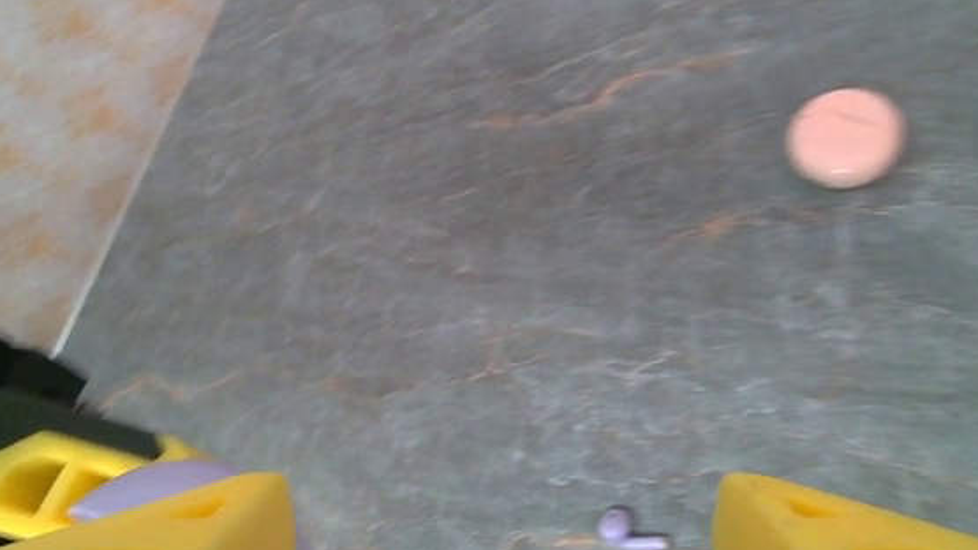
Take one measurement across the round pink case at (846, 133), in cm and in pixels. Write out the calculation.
Actual size: about 4.9 cm
Edge pixels: (846, 89), (846, 187)
Size in pixels = 187 - 89 = 98 px
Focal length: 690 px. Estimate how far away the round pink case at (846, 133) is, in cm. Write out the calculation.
Depth = focal length * actual size / size in pixels = 690 * 4.9 / 98 = 34.5 cm
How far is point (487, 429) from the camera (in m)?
0.397
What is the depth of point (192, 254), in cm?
58.4
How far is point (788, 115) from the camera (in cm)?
36.5
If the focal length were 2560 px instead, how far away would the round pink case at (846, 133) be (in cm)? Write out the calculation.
Depth = focal length * actual size / size in pixels = 2560 * 4.9 / 98 = 128.0 cm
